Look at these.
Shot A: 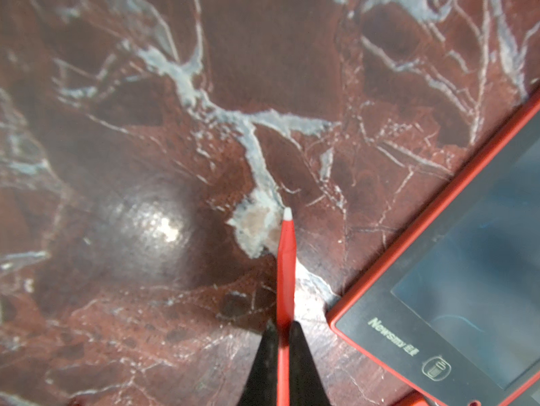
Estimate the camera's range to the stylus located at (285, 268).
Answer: 8.3 cm.
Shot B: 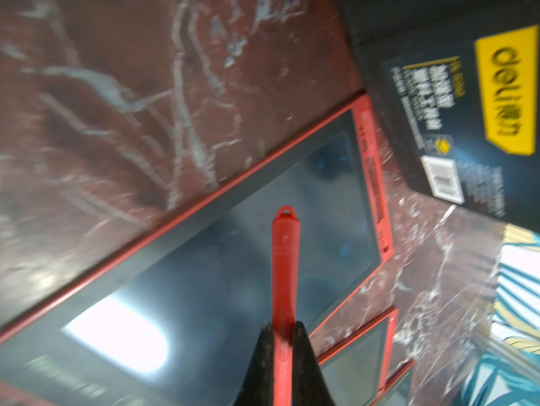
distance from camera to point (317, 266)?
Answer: 16.8 cm.
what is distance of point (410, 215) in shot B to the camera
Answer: 21.5 cm.
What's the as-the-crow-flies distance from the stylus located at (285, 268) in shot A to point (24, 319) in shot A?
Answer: 9.2 cm.
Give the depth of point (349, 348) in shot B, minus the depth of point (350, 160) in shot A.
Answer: 14.8 cm.
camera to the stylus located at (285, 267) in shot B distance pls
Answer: 7.9 cm.
